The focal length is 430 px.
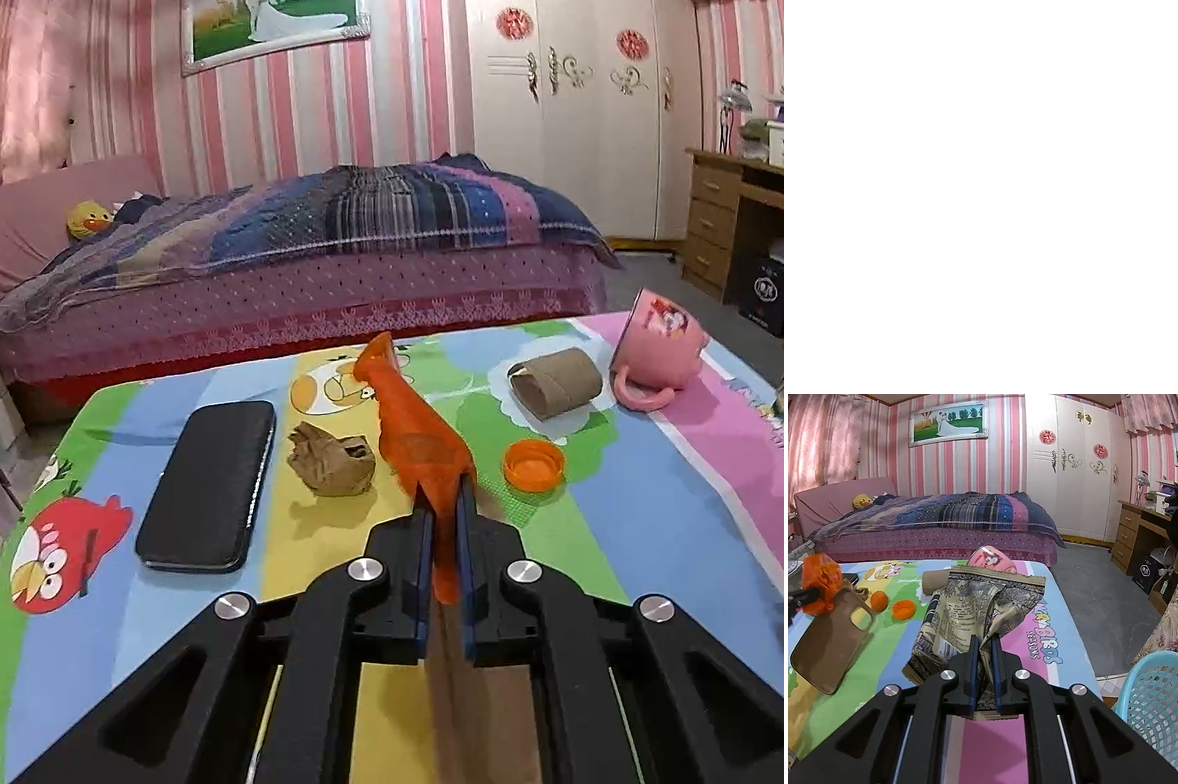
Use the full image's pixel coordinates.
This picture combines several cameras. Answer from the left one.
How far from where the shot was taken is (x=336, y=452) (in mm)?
255

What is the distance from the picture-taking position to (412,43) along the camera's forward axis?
6.988ft

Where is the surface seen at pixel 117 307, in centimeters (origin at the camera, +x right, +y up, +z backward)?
(-79.4, 23.4, -102.2)

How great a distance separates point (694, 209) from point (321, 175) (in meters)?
2.05

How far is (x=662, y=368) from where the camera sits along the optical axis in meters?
0.29

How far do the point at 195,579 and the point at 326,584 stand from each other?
20.3 cm

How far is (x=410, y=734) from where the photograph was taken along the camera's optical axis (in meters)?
0.14

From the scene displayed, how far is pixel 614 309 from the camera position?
161.0cm

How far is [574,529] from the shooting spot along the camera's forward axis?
223mm

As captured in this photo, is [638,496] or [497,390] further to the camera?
[497,390]

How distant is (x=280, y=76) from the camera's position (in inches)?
87.73

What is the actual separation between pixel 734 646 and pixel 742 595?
0.113ft

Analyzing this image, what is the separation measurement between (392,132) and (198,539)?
2.90m

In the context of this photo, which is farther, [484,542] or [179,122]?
[179,122]

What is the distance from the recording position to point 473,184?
1.08 m

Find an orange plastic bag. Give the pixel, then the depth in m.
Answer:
(417, 437), 0.115 m

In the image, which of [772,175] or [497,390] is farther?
[772,175]

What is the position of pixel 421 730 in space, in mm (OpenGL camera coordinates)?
(7, -147, -142)
